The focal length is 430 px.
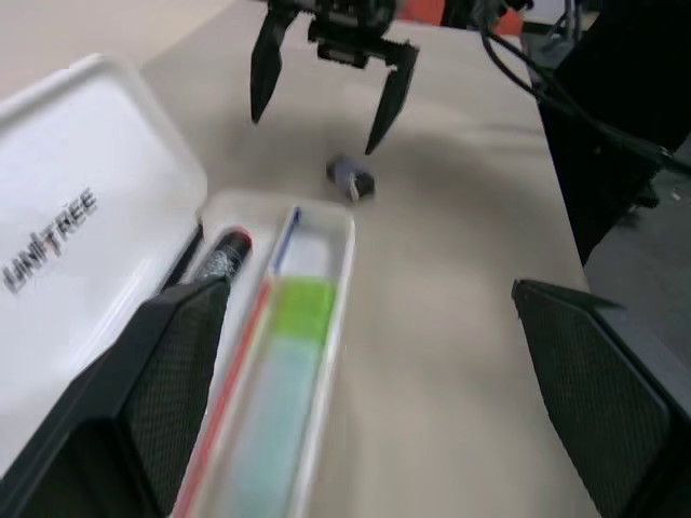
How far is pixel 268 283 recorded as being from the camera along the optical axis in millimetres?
211

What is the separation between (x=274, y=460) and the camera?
155 mm

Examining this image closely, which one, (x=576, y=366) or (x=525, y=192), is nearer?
(x=576, y=366)

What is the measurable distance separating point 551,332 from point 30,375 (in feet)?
0.53

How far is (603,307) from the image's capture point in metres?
0.07

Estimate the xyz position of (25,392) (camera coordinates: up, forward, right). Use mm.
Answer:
(-44, 142, -108)

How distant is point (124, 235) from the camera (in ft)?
0.63

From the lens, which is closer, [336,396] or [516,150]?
[336,396]

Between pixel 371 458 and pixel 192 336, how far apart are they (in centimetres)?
11.5

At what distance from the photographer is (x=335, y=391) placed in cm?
18.3

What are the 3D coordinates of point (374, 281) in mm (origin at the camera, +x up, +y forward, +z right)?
(-11, 233, 16)

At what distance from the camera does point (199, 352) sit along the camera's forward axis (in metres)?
0.08

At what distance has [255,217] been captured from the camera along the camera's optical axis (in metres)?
0.26

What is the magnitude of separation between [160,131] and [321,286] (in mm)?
116

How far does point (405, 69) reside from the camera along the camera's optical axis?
280 mm

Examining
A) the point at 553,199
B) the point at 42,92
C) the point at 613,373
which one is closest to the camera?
the point at 613,373

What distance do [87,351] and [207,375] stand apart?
107 mm

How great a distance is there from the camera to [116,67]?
7.52 inches

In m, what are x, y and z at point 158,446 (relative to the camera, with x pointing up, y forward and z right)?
(-0.028, 0.063, -0.028)

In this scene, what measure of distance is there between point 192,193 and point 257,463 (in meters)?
0.15

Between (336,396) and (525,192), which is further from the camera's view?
(525,192)

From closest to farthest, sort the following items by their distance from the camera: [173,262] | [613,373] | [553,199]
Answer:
[613,373] → [173,262] → [553,199]

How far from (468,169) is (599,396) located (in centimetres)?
27.1
